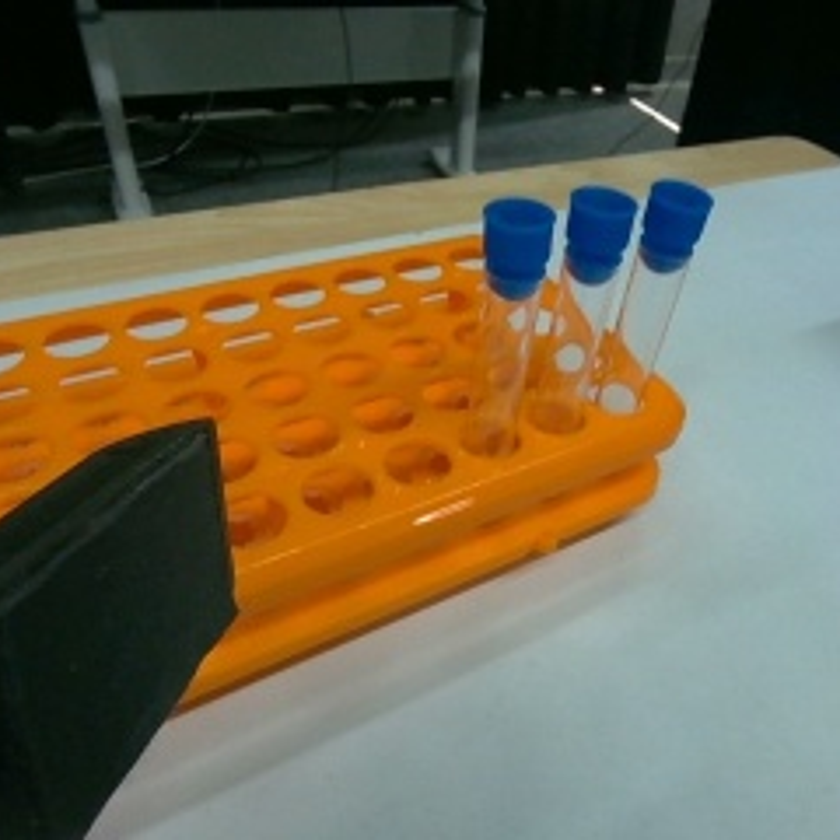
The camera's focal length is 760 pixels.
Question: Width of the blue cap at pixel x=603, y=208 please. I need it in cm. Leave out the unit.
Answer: 1.4

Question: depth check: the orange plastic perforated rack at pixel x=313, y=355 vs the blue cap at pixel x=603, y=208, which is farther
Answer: orange plastic perforated rack

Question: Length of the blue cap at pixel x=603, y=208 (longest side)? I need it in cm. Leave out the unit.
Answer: 2.3

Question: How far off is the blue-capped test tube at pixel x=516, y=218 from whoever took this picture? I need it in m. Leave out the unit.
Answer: 0.173

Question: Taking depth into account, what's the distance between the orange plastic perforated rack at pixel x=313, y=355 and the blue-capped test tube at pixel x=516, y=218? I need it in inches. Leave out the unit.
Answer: 3.5

